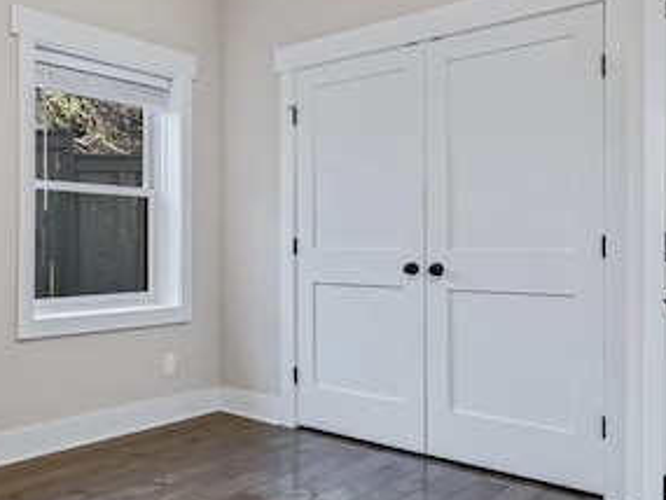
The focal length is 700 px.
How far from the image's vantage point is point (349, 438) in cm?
375

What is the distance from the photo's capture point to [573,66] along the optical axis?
304 centimetres

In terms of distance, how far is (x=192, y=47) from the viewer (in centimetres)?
408

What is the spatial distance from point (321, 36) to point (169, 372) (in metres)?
2.08

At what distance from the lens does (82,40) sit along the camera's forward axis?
11.3ft

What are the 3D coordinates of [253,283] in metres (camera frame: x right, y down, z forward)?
(-0.49, 0.20, 4.15)

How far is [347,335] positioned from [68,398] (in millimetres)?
1482

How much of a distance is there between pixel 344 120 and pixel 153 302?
1.54m

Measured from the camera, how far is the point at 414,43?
11.4ft

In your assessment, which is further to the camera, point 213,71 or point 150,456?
point 213,71

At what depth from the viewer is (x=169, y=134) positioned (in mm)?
4048

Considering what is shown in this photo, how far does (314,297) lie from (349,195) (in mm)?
611

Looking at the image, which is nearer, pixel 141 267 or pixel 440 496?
pixel 440 496

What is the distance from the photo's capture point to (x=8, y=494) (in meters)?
2.79

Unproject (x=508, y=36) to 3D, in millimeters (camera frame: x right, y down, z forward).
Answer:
(759, -958, 3201)

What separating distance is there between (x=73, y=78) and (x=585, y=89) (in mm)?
2466

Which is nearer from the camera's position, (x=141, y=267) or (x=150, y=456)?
(x=150, y=456)

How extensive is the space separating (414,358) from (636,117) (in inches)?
62.3

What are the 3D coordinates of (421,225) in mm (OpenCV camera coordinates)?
(411, -125, 3480)

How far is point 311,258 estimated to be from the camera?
3.88m

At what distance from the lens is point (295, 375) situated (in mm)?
3962
